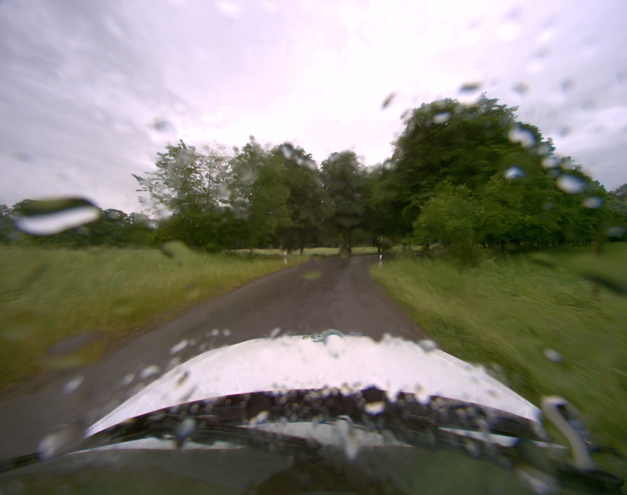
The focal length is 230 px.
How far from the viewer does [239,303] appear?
6.48 metres

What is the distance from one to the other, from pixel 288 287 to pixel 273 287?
60 cm

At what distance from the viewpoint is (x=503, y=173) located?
8931 mm

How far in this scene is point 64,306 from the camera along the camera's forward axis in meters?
3.77

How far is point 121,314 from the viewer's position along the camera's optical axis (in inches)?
181

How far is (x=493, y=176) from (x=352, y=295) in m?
8.01

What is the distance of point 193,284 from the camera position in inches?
287

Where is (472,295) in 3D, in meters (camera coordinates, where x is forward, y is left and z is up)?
(5.71, -3.75, -1.20)

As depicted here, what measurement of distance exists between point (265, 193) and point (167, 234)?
267 inches

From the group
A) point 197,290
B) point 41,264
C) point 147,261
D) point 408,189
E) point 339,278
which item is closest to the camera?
point 41,264

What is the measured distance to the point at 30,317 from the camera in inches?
130

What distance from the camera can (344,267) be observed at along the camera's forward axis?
17.2 meters

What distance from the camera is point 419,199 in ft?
50.2

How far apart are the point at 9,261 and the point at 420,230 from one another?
43.5 ft

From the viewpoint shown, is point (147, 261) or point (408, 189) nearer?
point (147, 261)

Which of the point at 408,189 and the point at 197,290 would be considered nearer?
the point at 197,290

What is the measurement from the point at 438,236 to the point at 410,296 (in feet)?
19.3

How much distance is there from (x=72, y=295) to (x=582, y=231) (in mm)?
48536

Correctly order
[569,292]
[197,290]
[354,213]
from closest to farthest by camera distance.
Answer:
[569,292]
[197,290]
[354,213]

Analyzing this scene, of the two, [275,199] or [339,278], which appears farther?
[275,199]

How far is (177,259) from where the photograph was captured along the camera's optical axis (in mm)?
9865

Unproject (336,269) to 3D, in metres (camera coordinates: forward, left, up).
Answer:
(15.72, -1.24, -1.54)

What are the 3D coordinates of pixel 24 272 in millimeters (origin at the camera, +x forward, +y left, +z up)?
(4591, 5734, -506)
